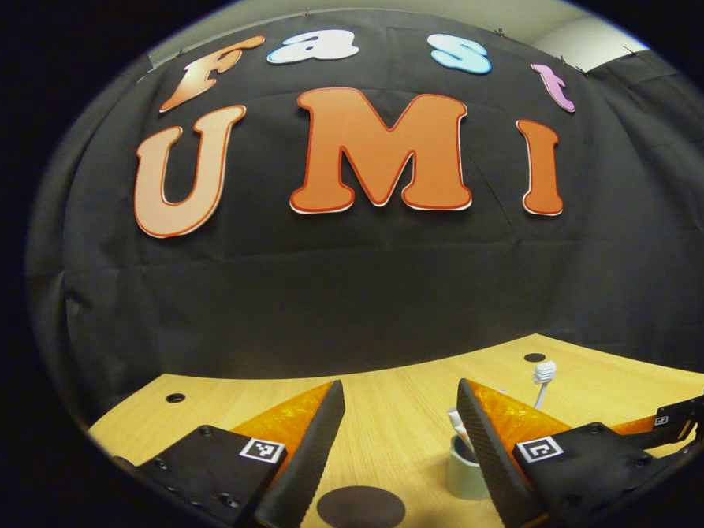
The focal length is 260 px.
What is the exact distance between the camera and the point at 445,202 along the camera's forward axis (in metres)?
0.488

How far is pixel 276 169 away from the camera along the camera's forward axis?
445mm

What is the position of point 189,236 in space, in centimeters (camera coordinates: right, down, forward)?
(-34.4, -6.7, 44.8)

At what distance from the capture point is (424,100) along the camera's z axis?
441mm

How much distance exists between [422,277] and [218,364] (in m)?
0.538

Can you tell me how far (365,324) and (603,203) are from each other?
85.6 centimetres

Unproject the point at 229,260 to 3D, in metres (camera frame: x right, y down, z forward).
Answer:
(-0.250, -0.011, 0.469)

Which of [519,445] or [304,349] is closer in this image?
[519,445]

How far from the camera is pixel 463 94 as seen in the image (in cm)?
44.8

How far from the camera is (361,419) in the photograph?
37.1 cm

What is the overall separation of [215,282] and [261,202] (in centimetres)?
20.6

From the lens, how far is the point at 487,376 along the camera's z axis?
439 mm

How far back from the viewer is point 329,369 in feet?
1.767

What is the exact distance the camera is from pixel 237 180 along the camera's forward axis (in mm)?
440

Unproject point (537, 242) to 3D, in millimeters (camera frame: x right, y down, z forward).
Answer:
(476, -72, 527)

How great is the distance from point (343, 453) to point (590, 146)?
1180 mm

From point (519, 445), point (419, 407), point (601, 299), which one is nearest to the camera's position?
point (519, 445)

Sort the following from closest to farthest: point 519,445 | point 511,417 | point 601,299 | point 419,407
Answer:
point 519,445 < point 511,417 < point 419,407 < point 601,299

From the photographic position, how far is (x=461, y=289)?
53.2 centimetres

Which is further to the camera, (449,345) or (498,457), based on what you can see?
(449,345)

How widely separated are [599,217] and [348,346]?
86.4 centimetres

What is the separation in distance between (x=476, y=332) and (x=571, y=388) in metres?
0.299

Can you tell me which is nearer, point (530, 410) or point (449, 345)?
point (530, 410)
